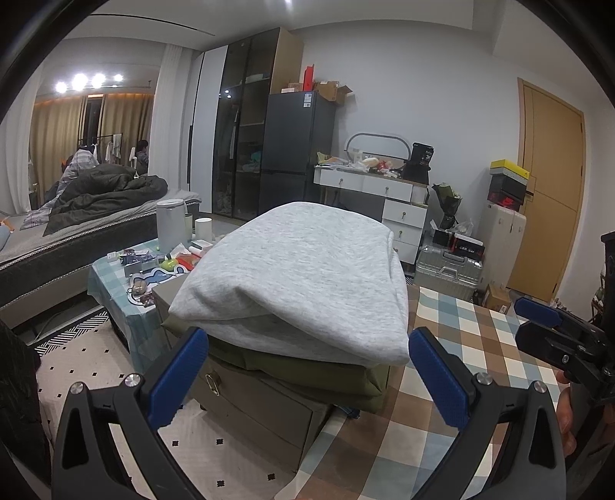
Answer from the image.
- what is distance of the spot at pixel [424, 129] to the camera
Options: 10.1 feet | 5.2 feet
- 5.2 feet
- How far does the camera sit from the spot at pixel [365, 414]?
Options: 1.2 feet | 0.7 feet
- 0.7 feet
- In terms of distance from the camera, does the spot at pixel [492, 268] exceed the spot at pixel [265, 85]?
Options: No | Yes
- No
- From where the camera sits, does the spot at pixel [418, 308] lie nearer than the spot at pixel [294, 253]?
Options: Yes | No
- No
